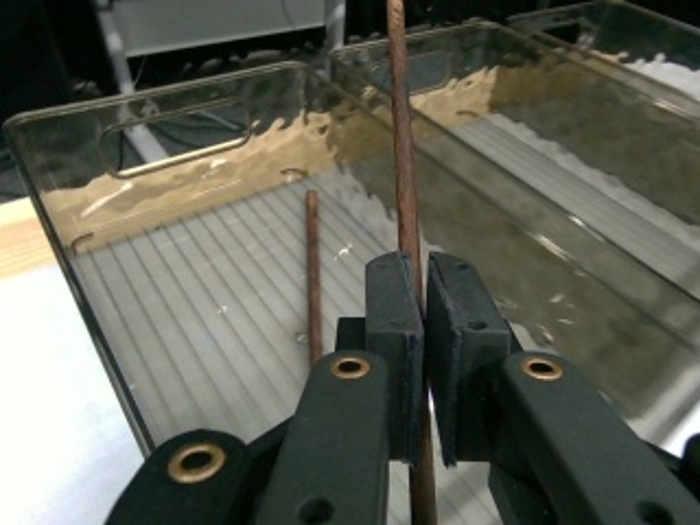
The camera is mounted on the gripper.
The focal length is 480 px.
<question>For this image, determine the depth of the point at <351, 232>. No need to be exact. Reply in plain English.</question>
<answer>It's roughly 29 cm from the lens.</answer>
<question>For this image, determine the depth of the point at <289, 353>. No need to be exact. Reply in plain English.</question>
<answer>It's roughly 23 cm from the lens.</answer>
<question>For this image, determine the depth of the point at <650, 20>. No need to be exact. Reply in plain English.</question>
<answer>It's roughly 42 cm from the lens.</answer>
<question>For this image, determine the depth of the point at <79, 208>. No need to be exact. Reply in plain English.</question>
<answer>It's roughly 26 cm from the lens.</answer>
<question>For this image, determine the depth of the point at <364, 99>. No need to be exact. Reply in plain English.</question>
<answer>It's roughly 28 cm from the lens.</answer>
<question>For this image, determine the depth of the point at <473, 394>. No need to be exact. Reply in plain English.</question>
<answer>It's roughly 8 cm from the lens.</answer>
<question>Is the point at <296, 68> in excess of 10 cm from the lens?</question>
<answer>Yep.</answer>
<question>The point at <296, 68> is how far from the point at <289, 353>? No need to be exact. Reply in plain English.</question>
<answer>I'd say 17 cm.</answer>
